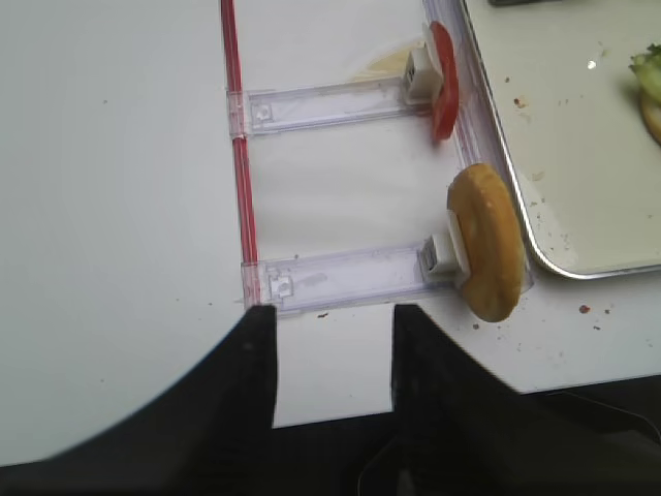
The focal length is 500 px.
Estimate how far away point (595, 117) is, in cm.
37.8
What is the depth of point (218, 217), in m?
0.358
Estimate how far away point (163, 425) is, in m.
0.069
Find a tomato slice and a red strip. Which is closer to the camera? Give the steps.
Tomato slice: pixel (446, 105), depth ≈ 33.3 cm
Red strip: pixel (242, 164), depth ≈ 37.1 cm
Compare the depths: 33.3 < 37.1
Closer to the camera: tomato slice
